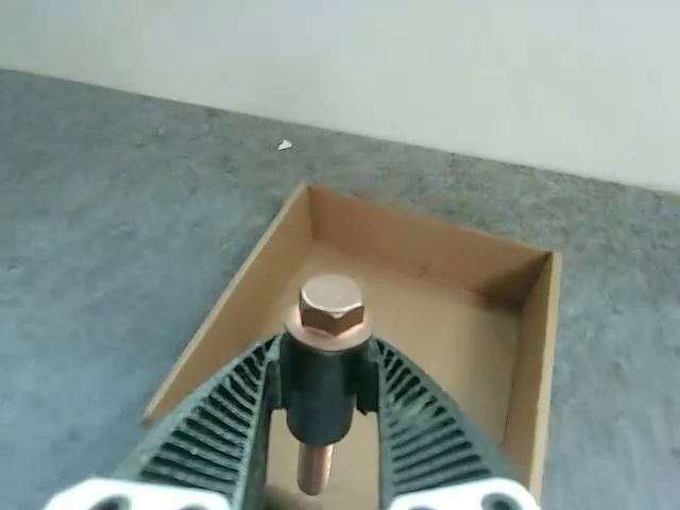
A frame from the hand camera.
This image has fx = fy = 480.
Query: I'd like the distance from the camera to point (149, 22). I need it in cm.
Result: Somewhere near 39.2 cm.
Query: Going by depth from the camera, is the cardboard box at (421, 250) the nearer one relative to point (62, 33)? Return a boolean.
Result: True
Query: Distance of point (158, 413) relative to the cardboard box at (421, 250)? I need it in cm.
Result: Close to 17.1 cm.
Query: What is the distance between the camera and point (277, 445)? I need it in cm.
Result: About 24.1 cm.
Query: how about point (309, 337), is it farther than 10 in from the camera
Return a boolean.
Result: False
